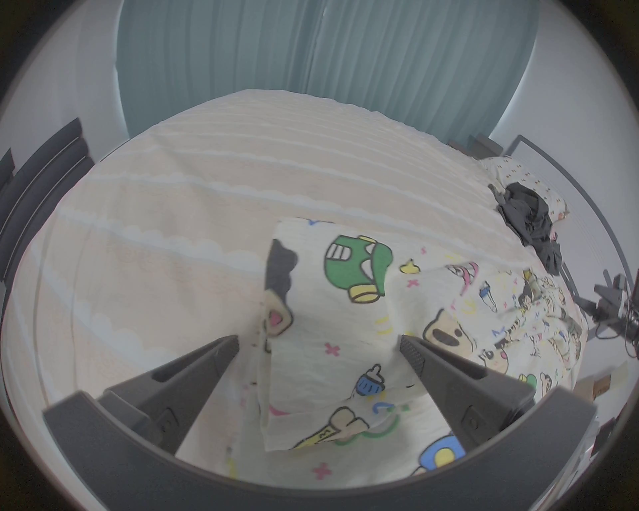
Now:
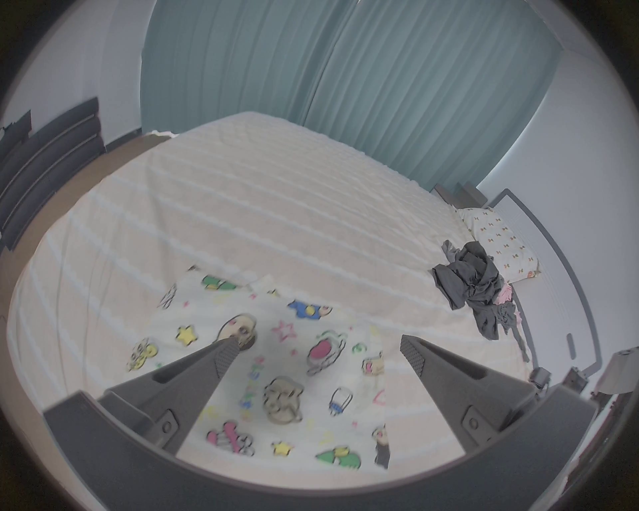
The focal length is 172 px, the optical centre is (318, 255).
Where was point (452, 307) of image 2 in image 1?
[523, 243]
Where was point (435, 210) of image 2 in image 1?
[464, 160]
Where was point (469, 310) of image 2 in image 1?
[532, 248]
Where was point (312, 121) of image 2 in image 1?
[313, 91]
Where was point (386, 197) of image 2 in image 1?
[424, 145]
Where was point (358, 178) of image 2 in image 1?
[390, 129]
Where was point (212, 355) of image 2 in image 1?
on the gripper
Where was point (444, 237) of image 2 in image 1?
[486, 182]
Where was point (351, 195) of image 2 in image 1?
[397, 142]
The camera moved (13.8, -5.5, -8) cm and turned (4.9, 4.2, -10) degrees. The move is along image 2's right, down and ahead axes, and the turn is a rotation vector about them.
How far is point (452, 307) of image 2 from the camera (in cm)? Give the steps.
Match in image 1: (523, 243)
Lens distortion: too large to triangulate
Depth ~ 39.0 cm
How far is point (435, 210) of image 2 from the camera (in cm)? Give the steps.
Match in image 1: (464, 160)
Lens distortion: too large to triangulate
Depth ~ 84.7 cm
